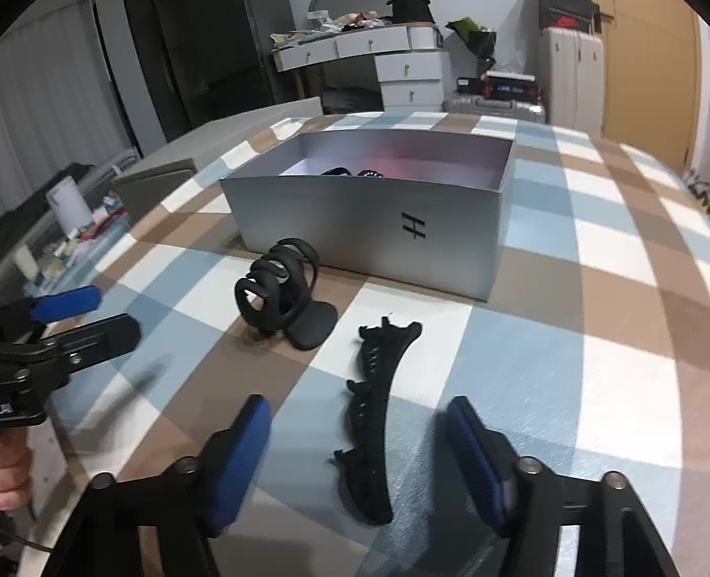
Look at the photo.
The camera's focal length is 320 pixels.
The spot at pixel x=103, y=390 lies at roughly 15.9 centimetres from the camera.
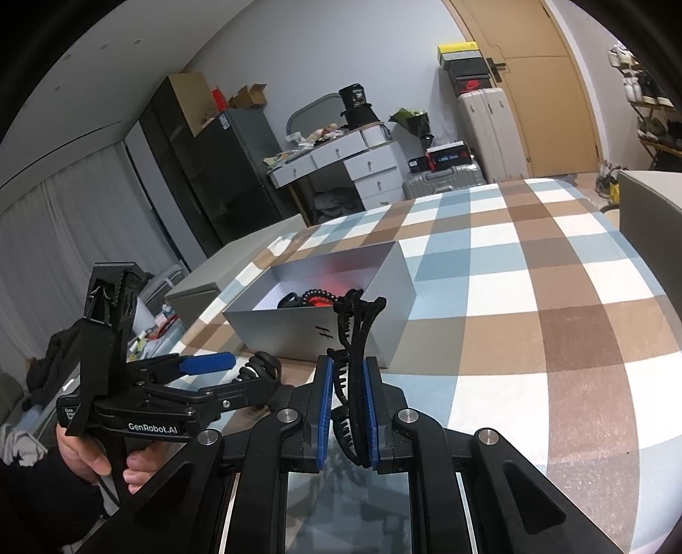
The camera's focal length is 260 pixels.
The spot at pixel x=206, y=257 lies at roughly 276.7 centimetres from the camera.
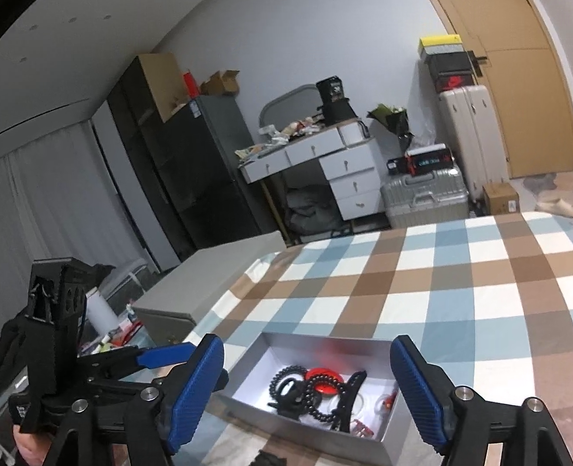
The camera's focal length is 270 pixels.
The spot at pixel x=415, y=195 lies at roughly 130.0 centimetres from the camera.
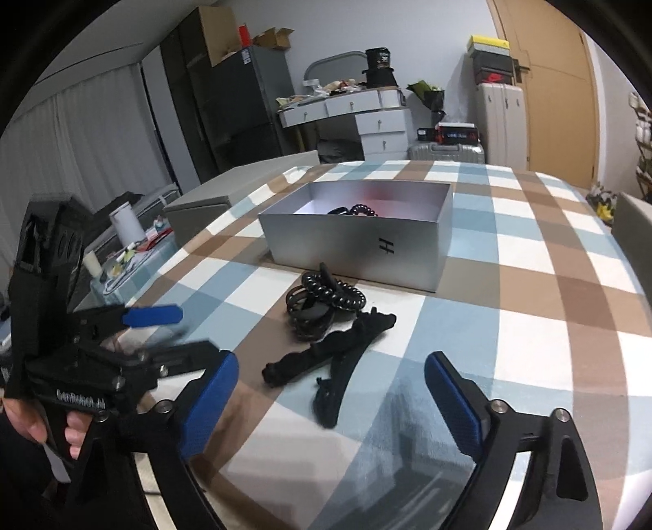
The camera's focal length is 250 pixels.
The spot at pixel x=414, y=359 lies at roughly 15.4 centimetres from the camera.
